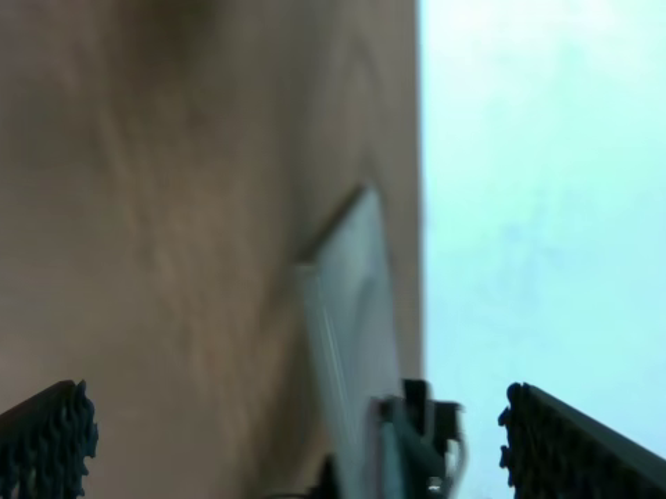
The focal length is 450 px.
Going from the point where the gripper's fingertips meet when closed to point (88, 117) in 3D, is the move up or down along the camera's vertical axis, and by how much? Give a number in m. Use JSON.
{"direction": "up", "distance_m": 0.112}

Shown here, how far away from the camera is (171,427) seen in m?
0.38

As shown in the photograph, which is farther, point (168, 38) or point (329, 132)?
point (329, 132)

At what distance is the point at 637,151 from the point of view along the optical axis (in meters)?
0.40

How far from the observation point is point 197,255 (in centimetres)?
34.8

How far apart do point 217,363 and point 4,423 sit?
34.5cm

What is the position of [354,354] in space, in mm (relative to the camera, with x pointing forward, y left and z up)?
(196, -9, -45)

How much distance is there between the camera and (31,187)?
0.24 metres

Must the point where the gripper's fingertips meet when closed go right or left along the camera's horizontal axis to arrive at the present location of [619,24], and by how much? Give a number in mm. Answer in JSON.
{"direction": "right", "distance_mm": 228}

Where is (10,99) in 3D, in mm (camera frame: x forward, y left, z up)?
(224, 168, 79)

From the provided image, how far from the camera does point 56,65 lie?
0.23 meters

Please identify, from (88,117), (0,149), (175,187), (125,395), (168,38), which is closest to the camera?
(0,149)

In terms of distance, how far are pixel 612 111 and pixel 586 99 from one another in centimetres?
2.4

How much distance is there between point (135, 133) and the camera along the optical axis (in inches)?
11.02

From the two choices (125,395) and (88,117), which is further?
(125,395)

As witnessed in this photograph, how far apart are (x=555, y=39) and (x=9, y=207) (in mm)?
429

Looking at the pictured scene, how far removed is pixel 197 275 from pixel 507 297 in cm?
39.7

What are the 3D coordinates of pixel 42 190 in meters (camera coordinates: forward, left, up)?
(0.249, 0.167, 0.034)

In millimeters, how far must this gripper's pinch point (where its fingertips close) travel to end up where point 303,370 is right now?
431

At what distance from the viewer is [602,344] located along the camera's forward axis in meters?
0.53

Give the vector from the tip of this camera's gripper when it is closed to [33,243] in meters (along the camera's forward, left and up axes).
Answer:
(0.159, 0.170, 0.038)

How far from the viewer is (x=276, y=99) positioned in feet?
1.17

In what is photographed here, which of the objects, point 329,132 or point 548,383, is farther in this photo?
point 548,383

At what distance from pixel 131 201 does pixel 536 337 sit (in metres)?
0.51

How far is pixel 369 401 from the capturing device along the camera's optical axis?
0.20m

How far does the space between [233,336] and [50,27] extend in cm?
27.2

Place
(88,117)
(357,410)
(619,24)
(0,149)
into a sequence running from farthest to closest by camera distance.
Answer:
(619,24)
(88,117)
(0,149)
(357,410)
